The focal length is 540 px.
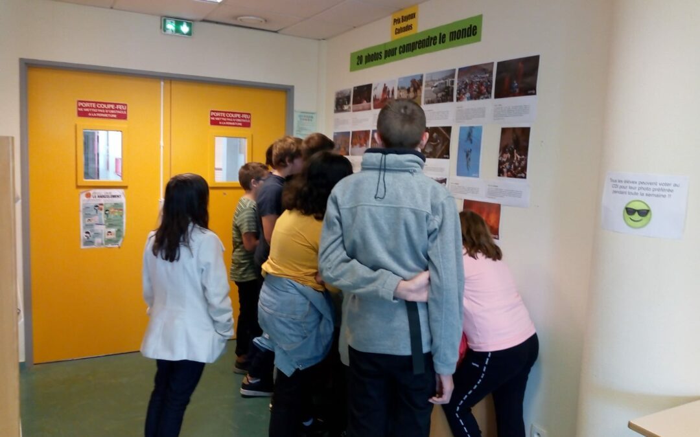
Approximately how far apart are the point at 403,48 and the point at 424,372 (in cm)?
223

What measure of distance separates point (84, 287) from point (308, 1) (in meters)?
2.45

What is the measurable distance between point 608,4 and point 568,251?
987 millimetres

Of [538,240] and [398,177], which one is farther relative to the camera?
[538,240]

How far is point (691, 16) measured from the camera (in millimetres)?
1616

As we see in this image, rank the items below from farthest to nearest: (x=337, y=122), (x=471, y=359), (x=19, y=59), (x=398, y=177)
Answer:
1. (x=337, y=122)
2. (x=19, y=59)
3. (x=471, y=359)
4. (x=398, y=177)

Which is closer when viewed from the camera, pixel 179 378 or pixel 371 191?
pixel 371 191

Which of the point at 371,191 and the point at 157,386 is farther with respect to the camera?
the point at 157,386

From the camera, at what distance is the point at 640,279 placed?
5.78 feet

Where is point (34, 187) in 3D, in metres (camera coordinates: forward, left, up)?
(3.58, 2.08, 0.20)

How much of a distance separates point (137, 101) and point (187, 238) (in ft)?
6.85

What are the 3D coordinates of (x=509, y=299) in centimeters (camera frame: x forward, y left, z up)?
(224, -66, -33)

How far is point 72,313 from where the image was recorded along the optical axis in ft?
12.3

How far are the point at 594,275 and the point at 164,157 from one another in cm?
306

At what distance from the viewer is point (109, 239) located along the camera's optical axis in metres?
3.82

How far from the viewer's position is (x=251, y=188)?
11.4ft

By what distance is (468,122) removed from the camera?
2820mm

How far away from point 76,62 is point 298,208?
2.23 meters

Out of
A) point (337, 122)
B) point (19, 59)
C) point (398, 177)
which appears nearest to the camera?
point (398, 177)

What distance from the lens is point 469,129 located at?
2814 millimetres

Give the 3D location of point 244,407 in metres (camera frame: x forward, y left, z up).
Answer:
(3.13, 0.61, -1.09)

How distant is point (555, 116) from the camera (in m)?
2.34

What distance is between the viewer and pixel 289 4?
11.1 feet
